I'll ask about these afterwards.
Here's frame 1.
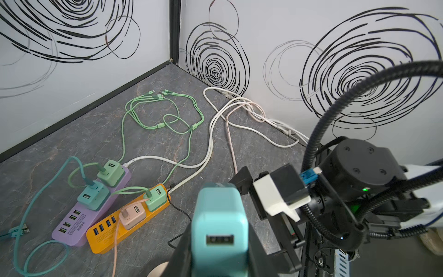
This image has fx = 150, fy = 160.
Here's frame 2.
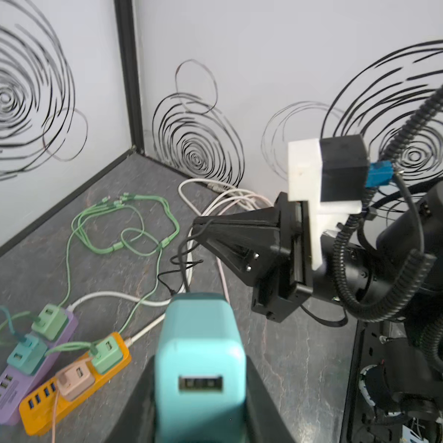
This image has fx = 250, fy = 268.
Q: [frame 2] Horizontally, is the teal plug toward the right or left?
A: left
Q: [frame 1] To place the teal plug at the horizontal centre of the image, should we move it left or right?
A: right
